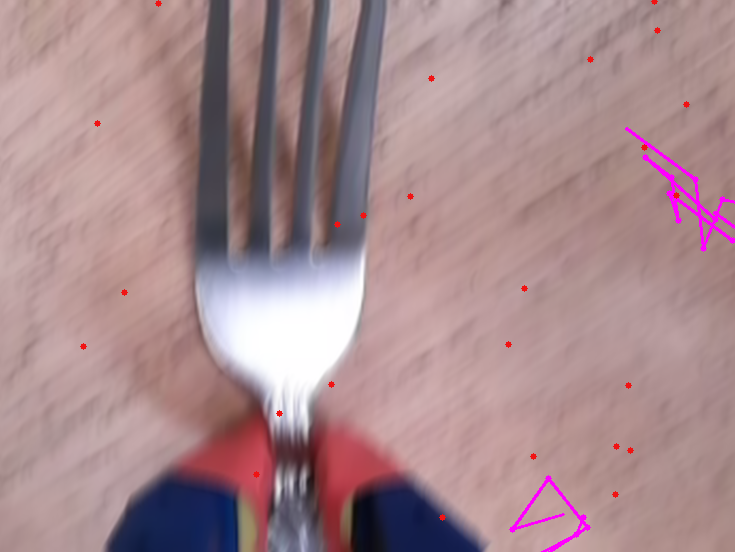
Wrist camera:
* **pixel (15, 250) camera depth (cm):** 18
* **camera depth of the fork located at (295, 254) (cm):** 17
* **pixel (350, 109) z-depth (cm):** 17
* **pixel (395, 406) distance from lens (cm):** 19
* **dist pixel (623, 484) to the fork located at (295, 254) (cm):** 6
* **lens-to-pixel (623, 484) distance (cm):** 19
